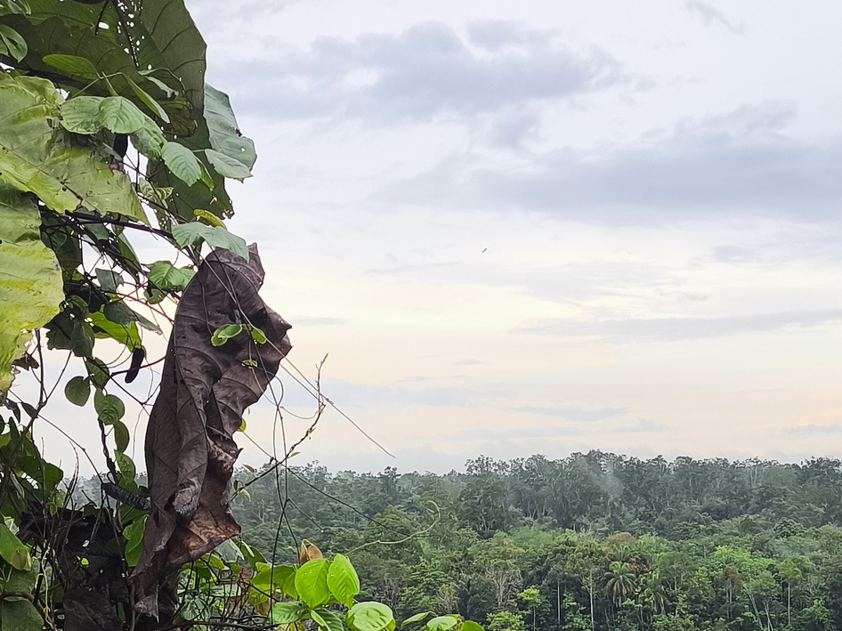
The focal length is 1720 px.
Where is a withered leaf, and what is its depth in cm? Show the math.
Location: (205, 413)
Edges: (154, 613), (253, 249)
Size in pixels = √((253 − 154)² + (613 − 249)²) = 377 px
Physical size ≈ 38.3 cm
Distance from the camera = focal length × physical size / size in pixels = 1720 × 38.3 / 377 = 174.7 cm
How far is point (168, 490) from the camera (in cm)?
174.3
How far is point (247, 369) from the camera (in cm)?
176.2
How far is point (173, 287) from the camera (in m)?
1.76
